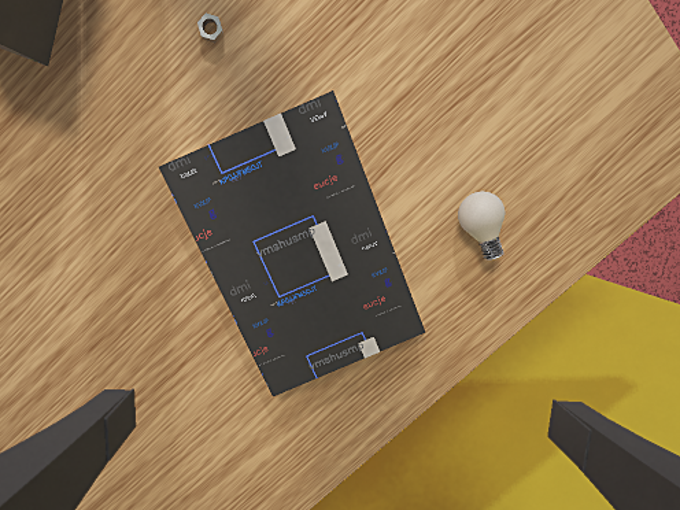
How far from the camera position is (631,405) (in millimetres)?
625

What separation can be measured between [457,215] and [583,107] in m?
0.134

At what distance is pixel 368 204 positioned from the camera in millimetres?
348

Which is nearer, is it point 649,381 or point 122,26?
point 122,26

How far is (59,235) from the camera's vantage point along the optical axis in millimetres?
340

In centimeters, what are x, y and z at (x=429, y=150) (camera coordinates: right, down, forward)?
(7.4, -8.6, 36.5)

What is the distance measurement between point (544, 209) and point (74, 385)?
1.445 ft

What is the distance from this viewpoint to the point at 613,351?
718 mm

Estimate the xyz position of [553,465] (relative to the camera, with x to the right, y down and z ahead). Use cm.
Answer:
(31.2, 30.9, 63.2)

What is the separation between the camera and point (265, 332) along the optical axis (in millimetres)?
356

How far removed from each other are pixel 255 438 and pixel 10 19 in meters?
0.365

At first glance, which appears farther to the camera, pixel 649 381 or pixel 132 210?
pixel 649 381

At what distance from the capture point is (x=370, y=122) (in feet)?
1.166

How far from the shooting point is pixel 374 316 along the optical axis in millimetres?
365

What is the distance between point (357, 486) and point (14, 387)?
73.0 cm

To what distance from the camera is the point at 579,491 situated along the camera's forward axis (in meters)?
0.578

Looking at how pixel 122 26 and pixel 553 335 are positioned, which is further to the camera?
pixel 553 335
